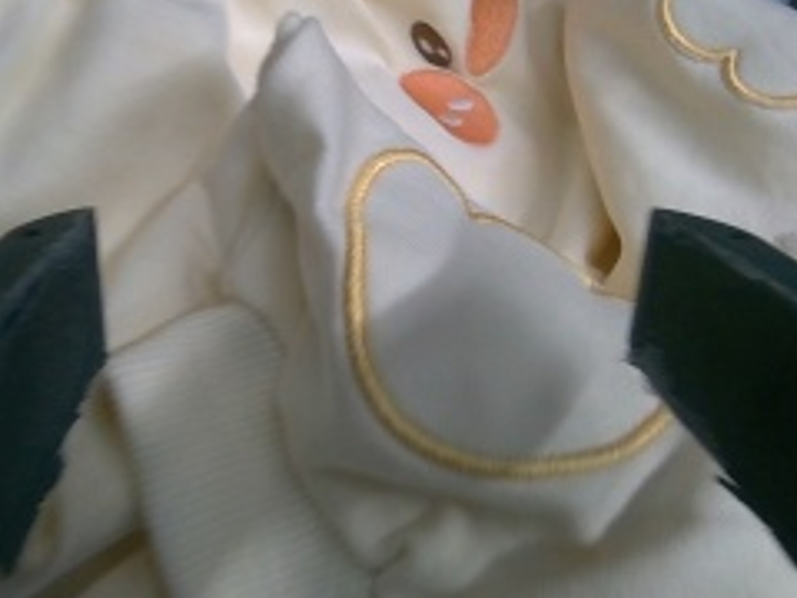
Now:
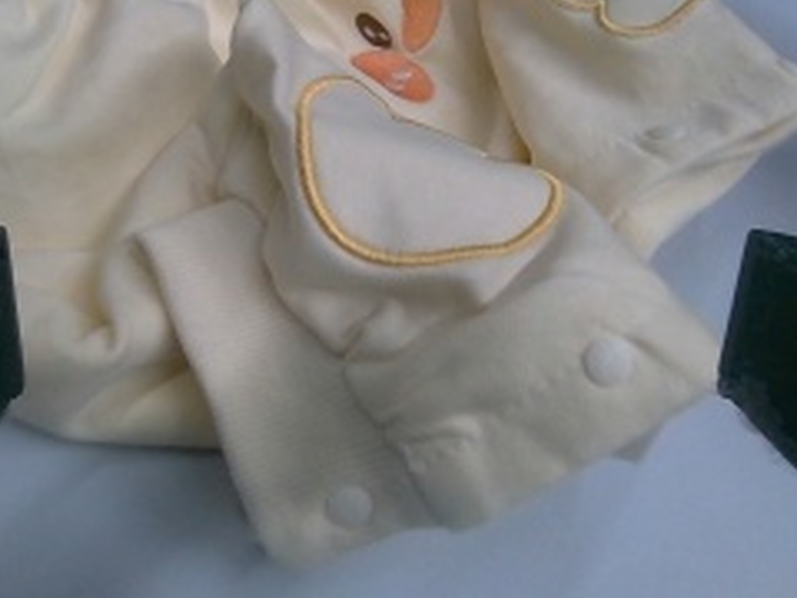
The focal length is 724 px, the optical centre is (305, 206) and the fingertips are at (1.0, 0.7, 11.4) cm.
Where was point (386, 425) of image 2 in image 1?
out of view
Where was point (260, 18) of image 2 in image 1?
[308, 66]
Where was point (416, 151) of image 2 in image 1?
[503, 283]
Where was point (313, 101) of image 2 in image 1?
[368, 198]
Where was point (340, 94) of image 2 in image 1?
[402, 181]
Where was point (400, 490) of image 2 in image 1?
out of view
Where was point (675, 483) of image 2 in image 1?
out of view
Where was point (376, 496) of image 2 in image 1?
out of view
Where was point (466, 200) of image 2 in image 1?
[567, 373]
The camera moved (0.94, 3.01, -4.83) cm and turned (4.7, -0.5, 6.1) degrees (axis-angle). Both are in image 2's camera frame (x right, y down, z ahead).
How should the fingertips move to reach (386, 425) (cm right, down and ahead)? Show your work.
In image 1: out of view, so can't triangulate
Depth by eye: about 14.1 cm
Right of the camera = (x - centre x) * depth / focal length = (386 - 305) * 14.1 / 724 = 1.6 cm
Down from the camera = (y - centre y) * depth / focal length = (425 - 206) * 14.1 / 724 = 4.3 cm
From the fingertips = (right, down, depth) - fingertips = (1.6, 4.3, 14.1) - (1.0, 0.7, 11.4) = (0.6, 3.6, 2.7) cm
Between the fingers? no
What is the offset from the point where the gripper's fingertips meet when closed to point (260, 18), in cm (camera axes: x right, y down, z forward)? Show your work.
In image 1: (308, 66)
Lens distortion: small
Corrected for the turn = (308, 66) rotated by (-4.7, 0.5, -6.1) degrees = (303, 127)
Parallax in y = 127 - 18 = 109 px
Pixels from centre = 127 - 206 = -79 px
Depth = (focal length * move down - pixels from centre * move ahead) / parallax = (724 * 3.01 - (-79) * (-4.83)) / 109 = (2179.24 - 381.57) / 109 = 1797.67 / 109 = 16.5 cm
Right of the camera = (x - centre x) * depth / focal length = (260 - 305) * 16.5 / 724 = -1.0 cm
Down from the camera = (y - centre y) * depth / focal length = (18 - 206) * 16.5 / 724 = -4.3 cm
From the fingertips = (right, down, depth) - fingertips = (-1.0, -4.3, 16.5) - (1.0, 0.7, 11.4) = (-2.0, -5.0, 5.1) cm
Between the fingers? no
